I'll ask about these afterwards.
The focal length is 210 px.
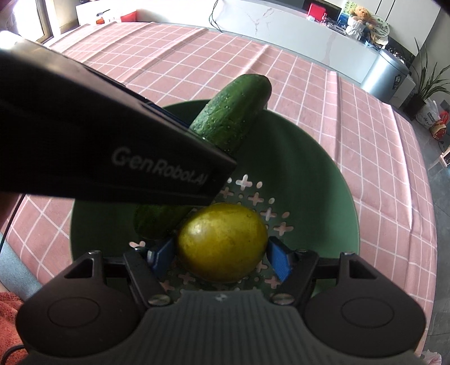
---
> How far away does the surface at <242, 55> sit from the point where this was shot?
Its depth is about 14.5 inches.
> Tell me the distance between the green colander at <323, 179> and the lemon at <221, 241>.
Approximately 4.1 inches.
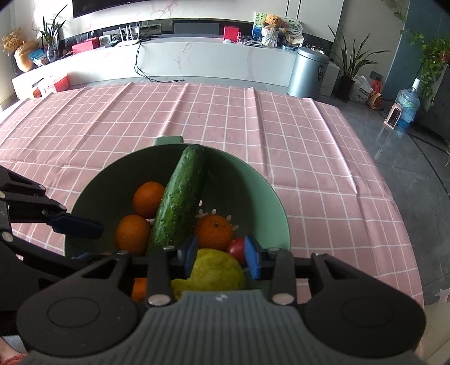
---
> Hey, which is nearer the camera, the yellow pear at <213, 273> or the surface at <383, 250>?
That would be the yellow pear at <213, 273>.
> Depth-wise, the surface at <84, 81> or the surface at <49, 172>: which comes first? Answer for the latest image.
The surface at <49, 172> is nearer.
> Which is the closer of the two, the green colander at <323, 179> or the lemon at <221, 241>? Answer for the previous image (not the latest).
The lemon is closest.
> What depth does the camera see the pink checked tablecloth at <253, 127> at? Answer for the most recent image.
About 15.5 inches from the camera.
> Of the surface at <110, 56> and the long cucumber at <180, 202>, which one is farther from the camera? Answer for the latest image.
The surface at <110, 56> lies farther out.
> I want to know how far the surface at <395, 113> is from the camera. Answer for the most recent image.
Somewhere near 52.2 inches.
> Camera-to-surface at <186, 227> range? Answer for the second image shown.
I'd say 7.8 inches.
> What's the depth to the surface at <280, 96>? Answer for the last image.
Estimated at 19.9 inches.
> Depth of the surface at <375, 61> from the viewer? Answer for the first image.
Somewhere near 37.6 inches.
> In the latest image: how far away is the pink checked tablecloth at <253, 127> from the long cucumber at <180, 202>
Straight line: 10.3 inches.
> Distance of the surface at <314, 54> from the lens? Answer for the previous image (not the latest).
It's 48.2 inches away.
